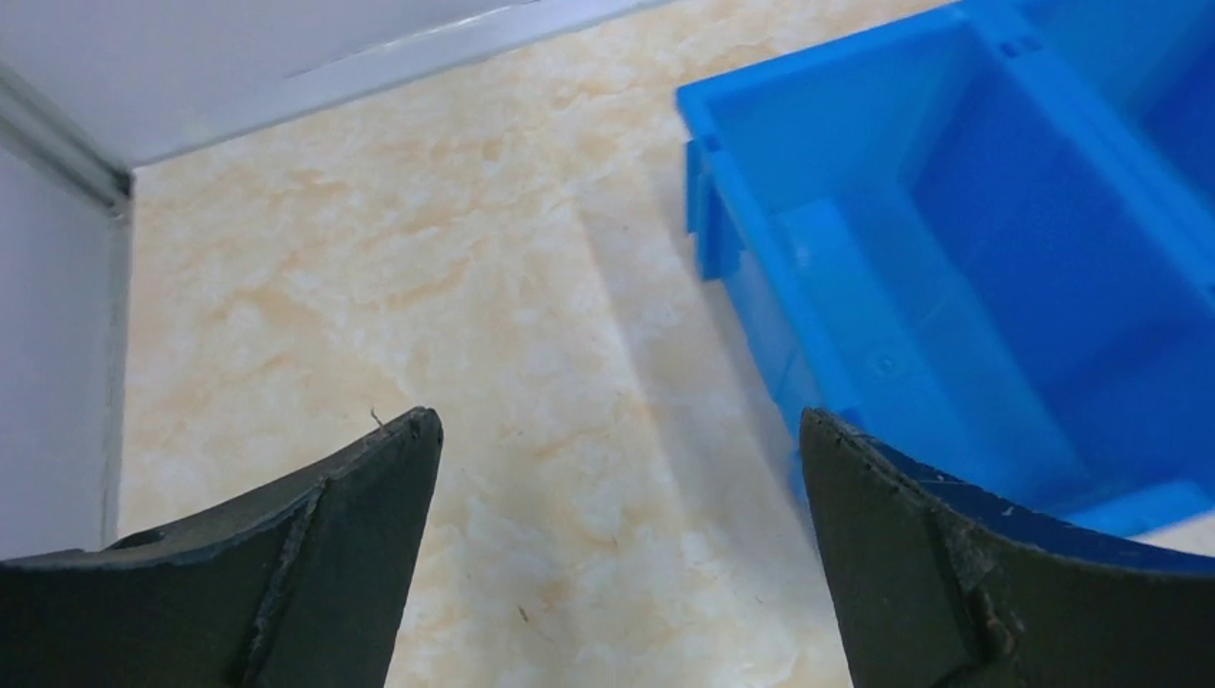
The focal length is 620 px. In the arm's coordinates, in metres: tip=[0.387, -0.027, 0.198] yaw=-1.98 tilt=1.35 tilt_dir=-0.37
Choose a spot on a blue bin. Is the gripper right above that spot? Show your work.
Blue bin: at (950, 225)
Spot straight below the gripper: (669, 549)
Error right in the image ≈ 0.164 m
Error up in the image ≈ 0.166 m
Image right, in the arm's axes = (cos(yaw), sin(yaw)) = (cos(-1.98), sin(-1.98)) = (-0.398, -0.917)
Image up, in the arm's axes = (-sin(yaw), cos(yaw)) = (0.917, -0.398)
Move = error right * image right + error up * image up = 0.164 * (-0.398, -0.917) + 0.166 * (0.917, -0.398) = (0.087, -0.216) m
Target = tip + move = (0.387, -0.027) + (0.087, -0.216) = (0.474, -0.243) m
Distance to move = sqrt(0.087^2 + (-0.216)^2) = 0.233 m
Lined up (within 0.02 m)? 0.233 >= 0.02, so no
